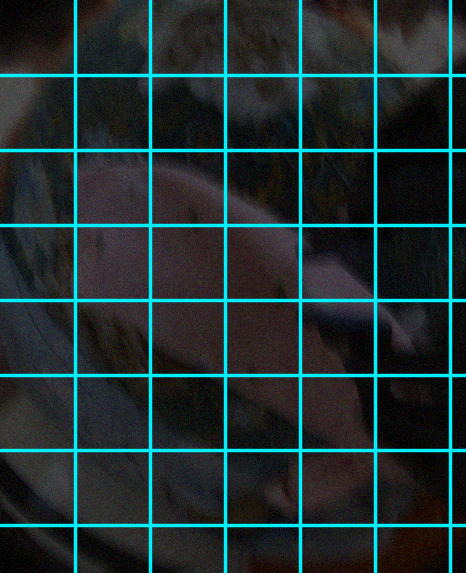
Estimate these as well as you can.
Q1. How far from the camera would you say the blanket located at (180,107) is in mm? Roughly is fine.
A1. Around 144 mm

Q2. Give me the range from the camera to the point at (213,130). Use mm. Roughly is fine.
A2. Around 150 mm

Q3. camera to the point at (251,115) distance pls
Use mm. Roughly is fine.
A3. Around 140 mm

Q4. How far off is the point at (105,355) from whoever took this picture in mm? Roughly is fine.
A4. Around 285 mm

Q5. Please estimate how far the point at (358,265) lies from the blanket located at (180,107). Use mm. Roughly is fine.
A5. Around 215 mm

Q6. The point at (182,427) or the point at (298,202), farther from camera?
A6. The point at (182,427)

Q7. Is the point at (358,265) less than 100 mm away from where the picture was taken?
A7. No

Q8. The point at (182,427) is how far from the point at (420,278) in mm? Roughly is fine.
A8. Around 405 mm

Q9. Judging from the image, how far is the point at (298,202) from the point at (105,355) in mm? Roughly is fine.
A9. Around 342 mm

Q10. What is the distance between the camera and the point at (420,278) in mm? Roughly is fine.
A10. Around 160 mm

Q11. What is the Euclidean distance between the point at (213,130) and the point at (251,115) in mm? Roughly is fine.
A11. Around 34 mm

